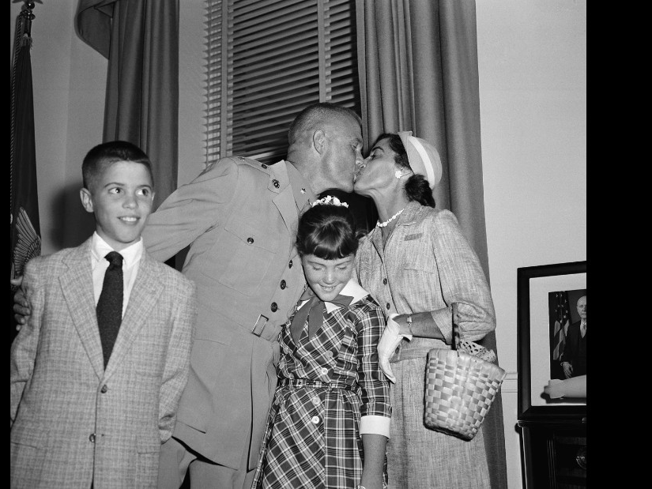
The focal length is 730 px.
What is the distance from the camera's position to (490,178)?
2673 millimetres

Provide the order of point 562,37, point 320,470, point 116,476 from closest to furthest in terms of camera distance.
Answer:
1. point 116,476
2. point 320,470
3. point 562,37

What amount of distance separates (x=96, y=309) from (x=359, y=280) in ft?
2.84

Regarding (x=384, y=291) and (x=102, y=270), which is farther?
(x=384, y=291)

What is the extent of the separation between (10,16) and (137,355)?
3.97ft

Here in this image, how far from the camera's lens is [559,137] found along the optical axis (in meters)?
2.49

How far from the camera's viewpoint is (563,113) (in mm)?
2471

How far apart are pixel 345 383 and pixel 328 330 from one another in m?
0.15

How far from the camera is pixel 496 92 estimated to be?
104 inches

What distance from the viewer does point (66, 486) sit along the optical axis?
1620 mm

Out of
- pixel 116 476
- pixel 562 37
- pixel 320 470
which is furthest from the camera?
pixel 562 37

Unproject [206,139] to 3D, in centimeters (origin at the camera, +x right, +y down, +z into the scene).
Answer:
(-47, -41, 282)

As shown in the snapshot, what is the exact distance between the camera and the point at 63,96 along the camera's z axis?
2281 mm

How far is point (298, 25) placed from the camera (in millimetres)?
2906

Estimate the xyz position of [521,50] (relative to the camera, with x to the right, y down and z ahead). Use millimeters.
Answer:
(670, -668, 2521)

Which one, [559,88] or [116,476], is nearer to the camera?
[116,476]

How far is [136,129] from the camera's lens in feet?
8.62

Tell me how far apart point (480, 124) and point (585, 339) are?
0.84 m

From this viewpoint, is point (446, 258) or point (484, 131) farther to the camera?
point (484, 131)

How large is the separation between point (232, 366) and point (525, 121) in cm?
134

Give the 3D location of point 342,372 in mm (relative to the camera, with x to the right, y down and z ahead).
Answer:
(46, 355, 2019)

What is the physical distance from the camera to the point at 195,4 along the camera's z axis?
8.75 ft

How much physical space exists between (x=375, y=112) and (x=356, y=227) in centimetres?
75
